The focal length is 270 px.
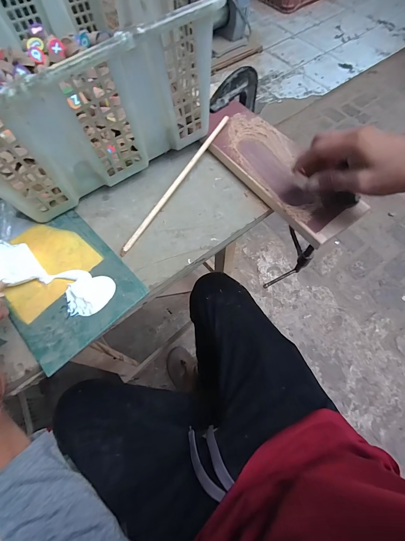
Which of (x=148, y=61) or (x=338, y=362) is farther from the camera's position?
(x=338, y=362)

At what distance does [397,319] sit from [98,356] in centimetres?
112.4

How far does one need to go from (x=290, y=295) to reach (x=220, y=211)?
850mm

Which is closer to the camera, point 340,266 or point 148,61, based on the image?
point 148,61

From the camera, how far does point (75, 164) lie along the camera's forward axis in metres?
0.353

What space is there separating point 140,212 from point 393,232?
1.356m

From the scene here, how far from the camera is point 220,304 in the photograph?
0.565m

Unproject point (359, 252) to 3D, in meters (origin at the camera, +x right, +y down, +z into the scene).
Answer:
(0.726, -0.083, 1.243)

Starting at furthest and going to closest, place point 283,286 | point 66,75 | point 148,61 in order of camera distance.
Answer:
1. point 283,286
2. point 148,61
3. point 66,75

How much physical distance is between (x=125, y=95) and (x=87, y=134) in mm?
64

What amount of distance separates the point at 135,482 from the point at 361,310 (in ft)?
3.424

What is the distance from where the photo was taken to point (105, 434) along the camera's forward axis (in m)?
0.494

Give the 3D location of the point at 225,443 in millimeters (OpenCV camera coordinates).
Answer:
(37, 274, 427)

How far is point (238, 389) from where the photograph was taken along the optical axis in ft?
1.610

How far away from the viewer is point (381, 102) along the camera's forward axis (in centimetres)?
166.6

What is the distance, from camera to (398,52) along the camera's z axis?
1784 mm

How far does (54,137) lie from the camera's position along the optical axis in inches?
12.14

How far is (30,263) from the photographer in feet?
1.165

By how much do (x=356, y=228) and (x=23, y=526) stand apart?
1455 mm

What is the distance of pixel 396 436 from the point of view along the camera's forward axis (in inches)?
36.19

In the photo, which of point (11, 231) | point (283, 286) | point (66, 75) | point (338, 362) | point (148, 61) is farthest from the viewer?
point (283, 286)

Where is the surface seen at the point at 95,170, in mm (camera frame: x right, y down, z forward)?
(-148, -138, 373)

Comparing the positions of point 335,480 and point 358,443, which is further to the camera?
point 358,443
